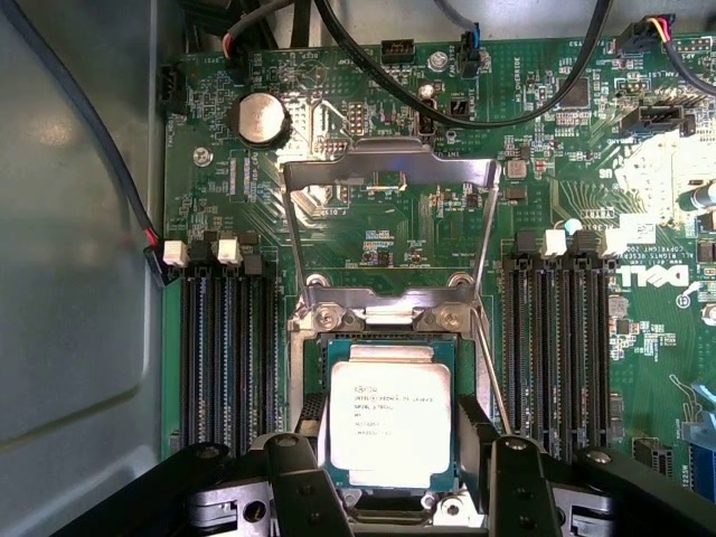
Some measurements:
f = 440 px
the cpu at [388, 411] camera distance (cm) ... 15.5
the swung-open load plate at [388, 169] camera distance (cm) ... 12.3
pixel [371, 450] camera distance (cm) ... 15.4
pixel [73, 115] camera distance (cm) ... 13.1
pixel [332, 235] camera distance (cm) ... 17.4
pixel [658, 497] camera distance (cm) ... 7.8
